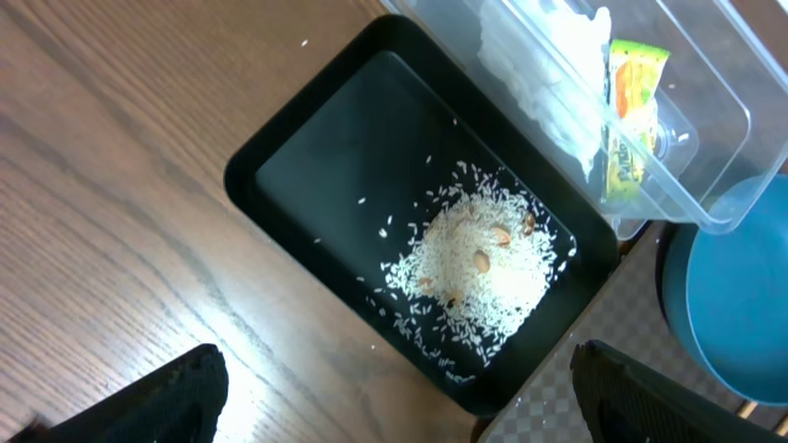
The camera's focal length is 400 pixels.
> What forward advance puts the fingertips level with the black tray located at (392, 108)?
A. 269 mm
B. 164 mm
A.
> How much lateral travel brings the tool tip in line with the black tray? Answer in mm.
left 4 mm
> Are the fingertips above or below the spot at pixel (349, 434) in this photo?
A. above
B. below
A.
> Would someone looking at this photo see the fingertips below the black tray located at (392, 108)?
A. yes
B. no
A.
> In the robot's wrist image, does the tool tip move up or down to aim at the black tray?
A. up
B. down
A.
